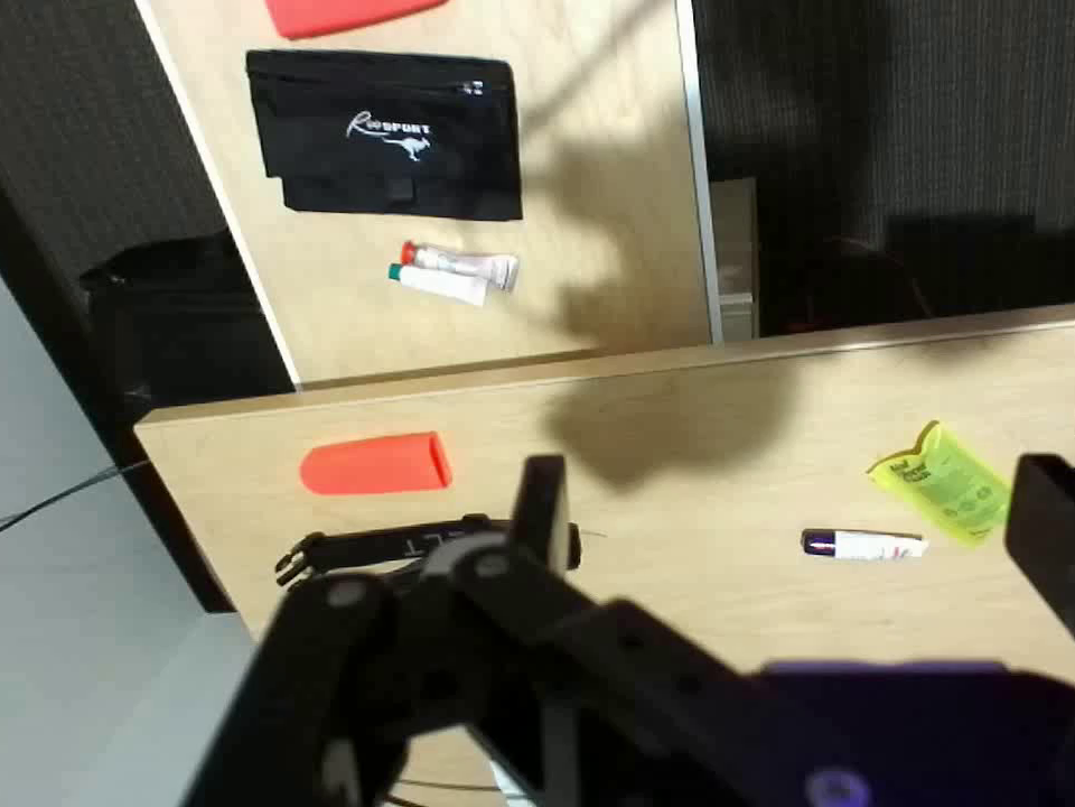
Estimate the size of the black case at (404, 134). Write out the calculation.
Physical size ≈ 17.0 cm
Opposite edges: (258, 127), (517, 141)
Size in the image = √((517 − 258)² + (141 − 127)²) = 259 px
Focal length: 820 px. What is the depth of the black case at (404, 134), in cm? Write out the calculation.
Depth = focal length × physical size ÷ size in the image = 820 × 17.0 ÷ 259 = 53.8 cm
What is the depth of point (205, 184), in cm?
131.6
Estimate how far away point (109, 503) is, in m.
1.521
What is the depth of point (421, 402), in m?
0.566
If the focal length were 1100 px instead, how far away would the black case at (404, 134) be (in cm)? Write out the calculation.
Depth = focal length × physical size ÷ size in the image = 1100 × 17.0 ÷ 259 = 72.2 cm
